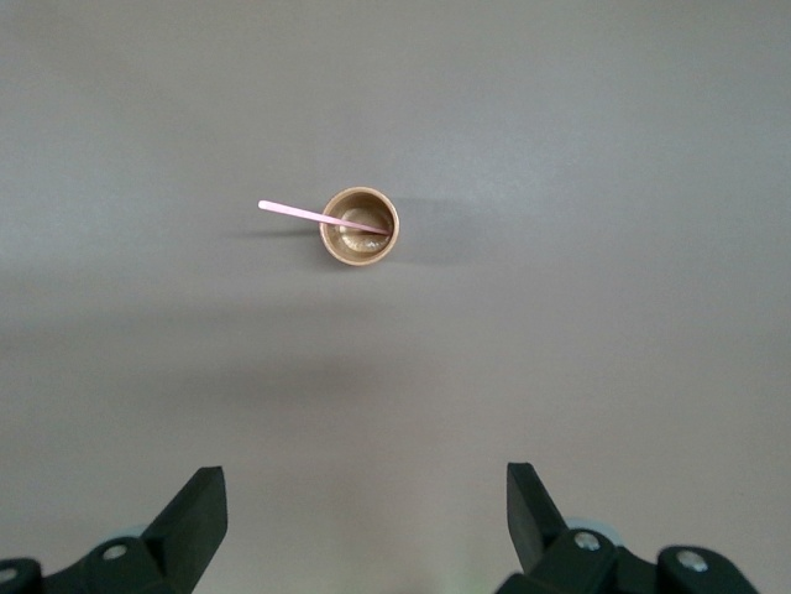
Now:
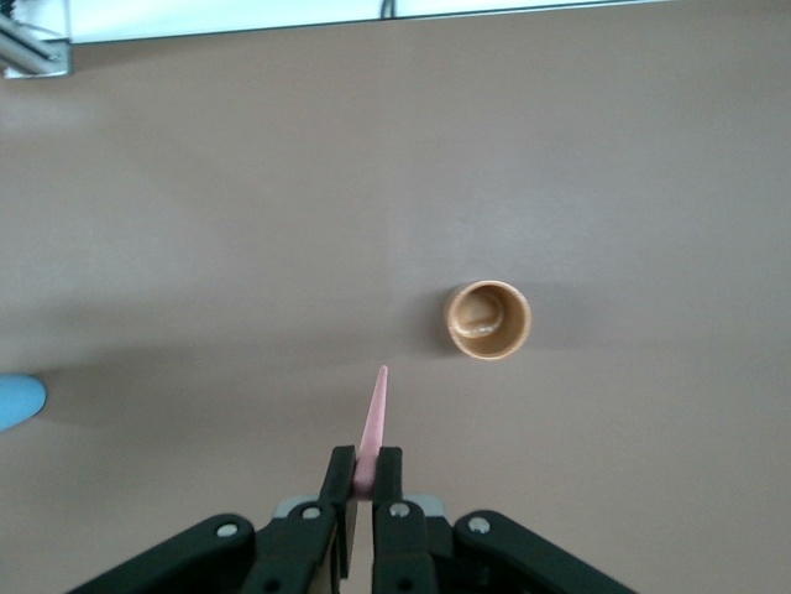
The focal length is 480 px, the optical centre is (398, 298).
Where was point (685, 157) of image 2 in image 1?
[607, 72]
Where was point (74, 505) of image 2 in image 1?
[7, 413]
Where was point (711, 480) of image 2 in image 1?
[616, 386]
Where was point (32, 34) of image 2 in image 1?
out of view
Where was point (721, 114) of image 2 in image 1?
[644, 28]
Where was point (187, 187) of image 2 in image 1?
[106, 90]
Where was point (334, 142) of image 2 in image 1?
[258, 47]
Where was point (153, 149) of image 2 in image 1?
[67, 47]
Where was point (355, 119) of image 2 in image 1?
[279, 22]
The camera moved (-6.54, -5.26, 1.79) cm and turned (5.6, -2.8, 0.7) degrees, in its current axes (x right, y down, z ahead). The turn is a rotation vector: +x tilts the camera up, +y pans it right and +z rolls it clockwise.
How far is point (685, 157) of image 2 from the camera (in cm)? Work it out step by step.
Same point in image 1: (607, 72)
Lens distortion: small
Without the rotation = (607, 72) rotated by (-5.6, 2.8, -0.7) degrees = (624, 120)
Shift in x = 624 - 685 = -61 px
Pixels from centre = 624 - 398 = 226 px
Depth = (focal length · move right - pixels from centre · move ahead) / shift = (480 · (-6.54) - 226 · 1.79) / (-61) = (-3139.2 - 404.54) / (-61) = -3543.74 / (-61) = 58.1 cm
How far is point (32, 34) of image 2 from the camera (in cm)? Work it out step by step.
Same point in image 1: out of view, so can't triangulate
Estimated depth ≈ 58.7 cm
